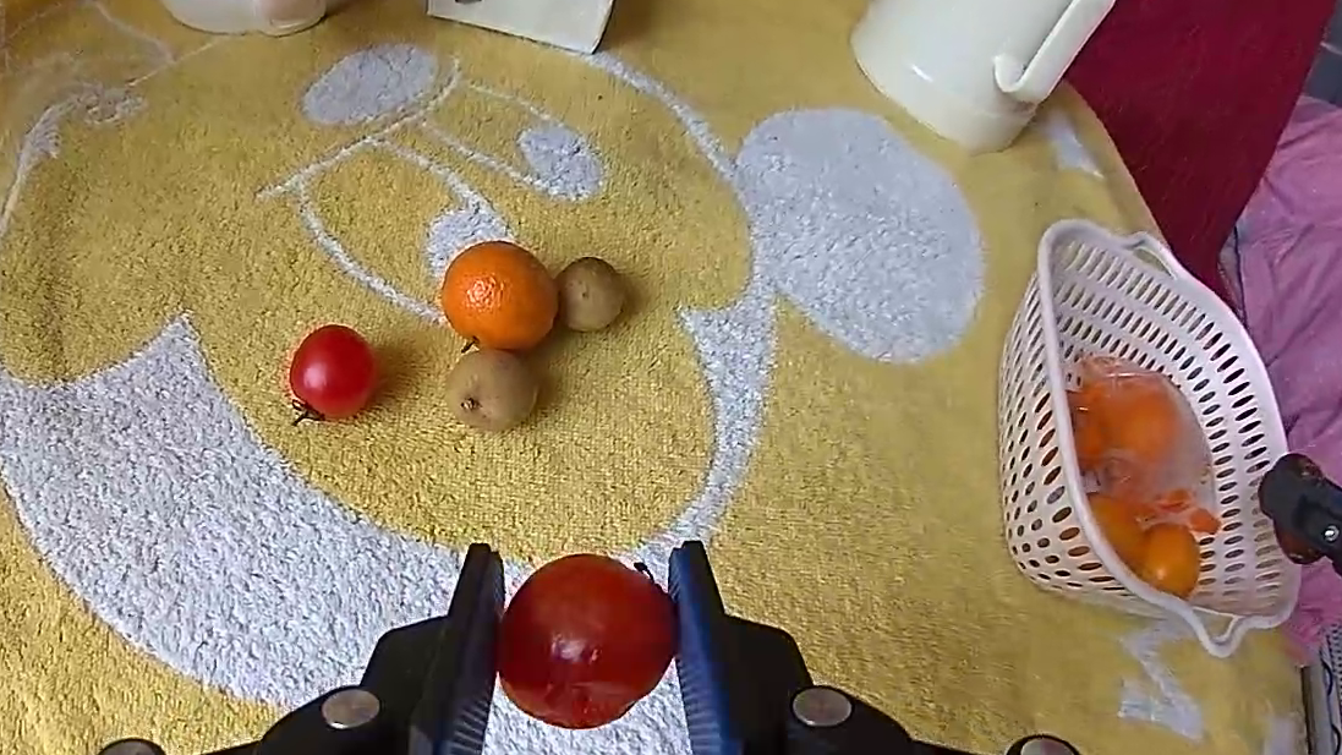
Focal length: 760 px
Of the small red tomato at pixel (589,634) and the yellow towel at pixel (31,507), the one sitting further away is the yellow towel.
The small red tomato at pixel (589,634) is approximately 25 mm in width.
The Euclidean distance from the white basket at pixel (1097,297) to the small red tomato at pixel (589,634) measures 301 mm.
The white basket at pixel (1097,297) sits 283 mm from the camera.
